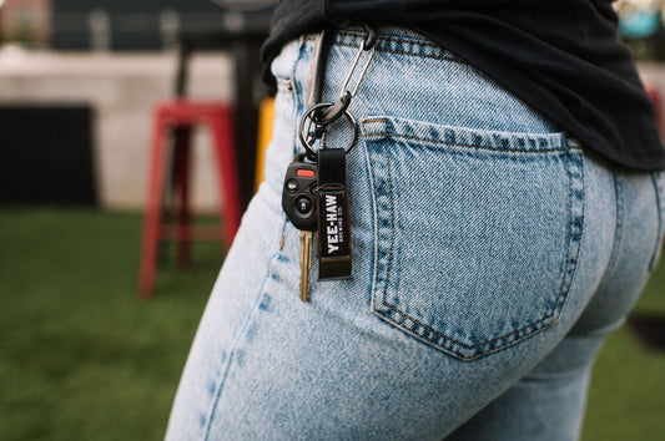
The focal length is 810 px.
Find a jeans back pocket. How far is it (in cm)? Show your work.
Pixel: (472, 232)
Opposite edges: (444, 127), (502, 346)
Size in pixels = √((502 − 444)² + (346 − 127)²) = 227 px
Actual size ≈ 12.3 cm
Distance from the camera = focal length × actual size / size in pixels = 810 × 12.3 / 227 = 43.9 cm
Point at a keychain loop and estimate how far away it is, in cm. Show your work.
Pixel: (344, 92)
Opposite edges: (325, 125), (376, 33)
Size in pixels = √((376 − 325)² + (125 − 33)²) = 105 px
Actual size ≈ 5.6 cm
Distance from the camera = focal length × actual size / size in pixels = 810 × 5.6 / 105 = 43.2 cm
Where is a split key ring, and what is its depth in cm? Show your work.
Pixel: (321, 128)
Opposite edges: (300, 132), (354, 123)
Size in pixels = √((354 − 300)² + (132 − 123)²) = 55 px
Actual size ≈ 3.1 cm
Distance from the camera = focal length × actual size / size in pixels = 810 × 3.1 / 55 = 45.7 cm
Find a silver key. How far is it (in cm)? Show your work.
Pixel: (306, 263)
Opposite edges: (305, 300), (306, 231)
Size in pixels = √((306 − 305)² + (300 − 231)²) = 69 px
Actual size ≈ 3.8 cm
Distance from the camera = focal length × actual size / size in pixels = 810 × 3.8 / 69 = 44.6 cm
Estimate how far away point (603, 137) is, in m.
0.475
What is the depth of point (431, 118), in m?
0.438
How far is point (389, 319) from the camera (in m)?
0.434
